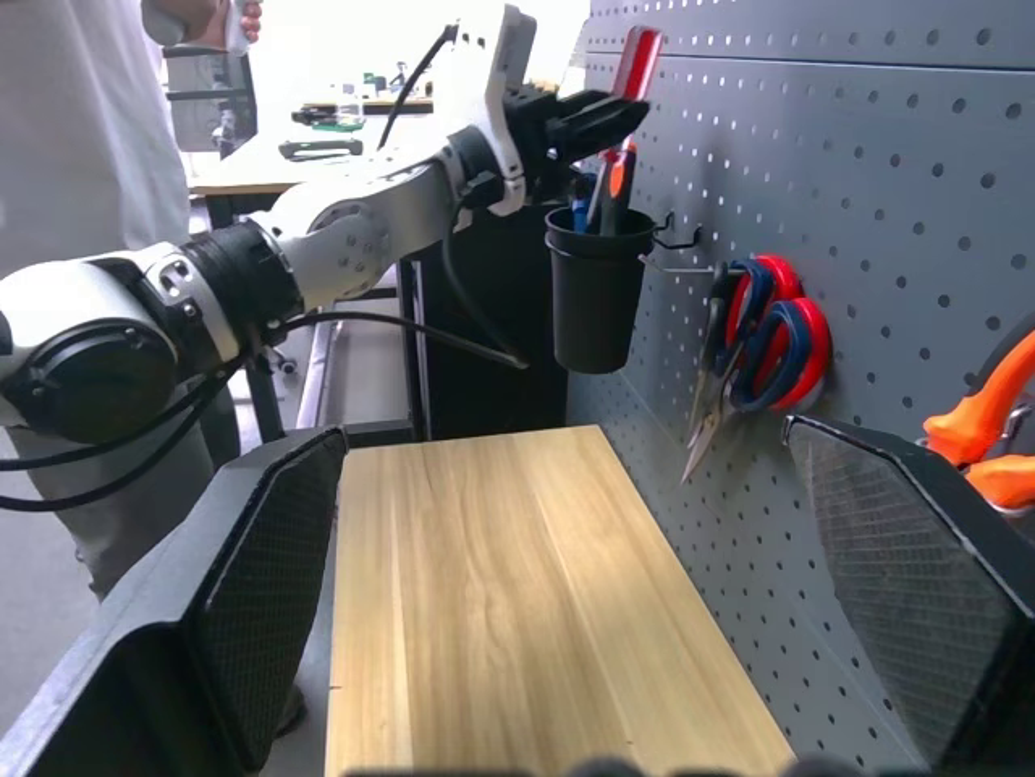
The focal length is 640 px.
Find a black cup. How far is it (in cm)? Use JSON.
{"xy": [605, 314], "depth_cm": 46.8}
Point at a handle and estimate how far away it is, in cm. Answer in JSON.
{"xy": [964, 433], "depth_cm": 21.5}
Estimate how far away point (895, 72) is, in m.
0.257
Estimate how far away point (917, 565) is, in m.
0.073
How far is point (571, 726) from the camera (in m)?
0.403
